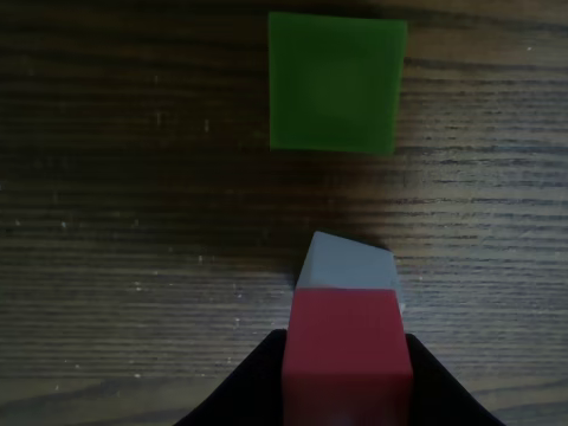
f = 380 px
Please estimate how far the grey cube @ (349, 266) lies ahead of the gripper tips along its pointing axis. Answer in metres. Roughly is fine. 0.02 metres or so.
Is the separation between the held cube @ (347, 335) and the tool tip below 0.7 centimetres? no
